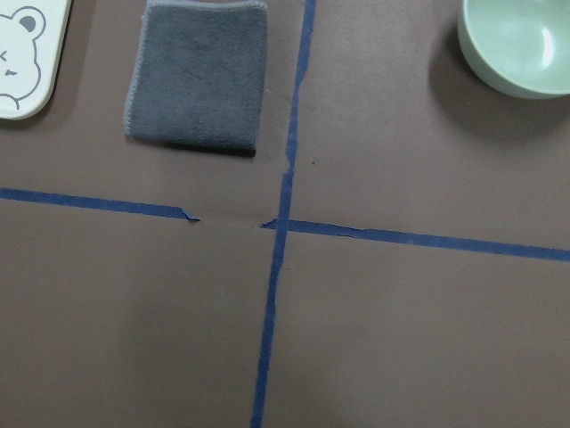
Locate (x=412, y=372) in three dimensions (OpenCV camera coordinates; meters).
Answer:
(0.108, 0.136, 0.351)

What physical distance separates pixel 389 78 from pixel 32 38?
1.084 feet

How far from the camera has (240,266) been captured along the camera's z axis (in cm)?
36.1

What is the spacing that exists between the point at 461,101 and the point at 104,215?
335 millimetres

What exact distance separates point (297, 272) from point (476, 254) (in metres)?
0.16

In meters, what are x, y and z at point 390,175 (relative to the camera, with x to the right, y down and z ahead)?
(0.092, -0.033, 0.364)

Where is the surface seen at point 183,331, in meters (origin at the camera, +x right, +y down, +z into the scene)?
(-0.089, 0.103, 0.357)

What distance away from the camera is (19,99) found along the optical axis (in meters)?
0.37

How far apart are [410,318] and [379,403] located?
7.6 centimetres

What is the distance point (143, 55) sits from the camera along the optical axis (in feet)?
1.21

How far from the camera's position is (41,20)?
14.97 inches

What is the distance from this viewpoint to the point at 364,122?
1.209 ft

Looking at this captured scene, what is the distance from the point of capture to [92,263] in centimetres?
36.4

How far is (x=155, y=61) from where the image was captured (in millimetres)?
367

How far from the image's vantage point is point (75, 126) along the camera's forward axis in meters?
0.37

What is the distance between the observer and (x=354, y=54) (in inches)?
14.71

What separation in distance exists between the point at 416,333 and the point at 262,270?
0.469 feet

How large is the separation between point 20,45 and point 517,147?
46.1 cm
